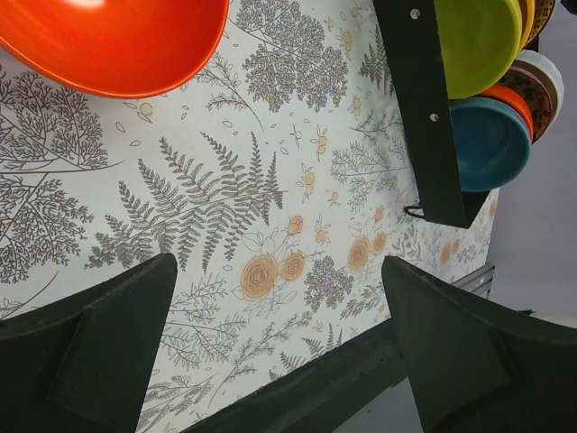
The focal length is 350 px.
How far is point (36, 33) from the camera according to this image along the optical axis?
0.138m

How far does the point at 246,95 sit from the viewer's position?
0.257m

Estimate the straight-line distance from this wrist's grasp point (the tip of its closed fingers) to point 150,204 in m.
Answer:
0.114

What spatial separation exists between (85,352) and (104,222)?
0.140 m

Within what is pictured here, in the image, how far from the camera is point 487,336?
7.4cm

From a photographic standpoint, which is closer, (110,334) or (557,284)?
(110,334)

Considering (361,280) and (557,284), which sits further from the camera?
(557,284)

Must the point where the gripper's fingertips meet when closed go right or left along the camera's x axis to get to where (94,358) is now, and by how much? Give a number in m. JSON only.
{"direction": "left", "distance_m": 0.045}

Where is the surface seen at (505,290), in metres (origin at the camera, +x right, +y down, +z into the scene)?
(0.499, 0.158, 0.780)

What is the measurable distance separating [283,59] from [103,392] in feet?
0.830

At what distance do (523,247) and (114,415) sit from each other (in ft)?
2.788

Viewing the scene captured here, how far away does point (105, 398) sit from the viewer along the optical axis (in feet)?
0.301

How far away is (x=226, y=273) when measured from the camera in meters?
0.277

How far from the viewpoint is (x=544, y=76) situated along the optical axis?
373 millimetres

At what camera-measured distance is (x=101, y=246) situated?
208 millimetres

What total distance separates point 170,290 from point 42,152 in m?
0.105

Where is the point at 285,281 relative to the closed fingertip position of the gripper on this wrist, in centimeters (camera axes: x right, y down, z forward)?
(0.5, 3.9, 17.6)

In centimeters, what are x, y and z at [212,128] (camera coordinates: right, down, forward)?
(-4.8, -6.3, 24.3)

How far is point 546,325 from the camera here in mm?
77

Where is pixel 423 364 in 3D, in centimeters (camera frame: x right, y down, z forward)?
(4.4, 4.5, 10.8)

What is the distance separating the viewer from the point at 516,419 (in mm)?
69

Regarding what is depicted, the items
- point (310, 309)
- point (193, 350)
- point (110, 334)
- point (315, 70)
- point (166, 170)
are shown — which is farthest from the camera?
point (310, 309)

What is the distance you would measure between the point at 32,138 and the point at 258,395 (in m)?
0.279

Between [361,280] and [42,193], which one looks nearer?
[42,193]

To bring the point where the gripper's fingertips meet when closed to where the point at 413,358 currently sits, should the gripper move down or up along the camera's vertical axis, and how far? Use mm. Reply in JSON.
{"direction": "down", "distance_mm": 28}

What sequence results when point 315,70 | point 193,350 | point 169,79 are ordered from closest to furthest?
point 169,79, point 193,350, point 315,70

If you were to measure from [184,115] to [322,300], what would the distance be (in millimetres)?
234
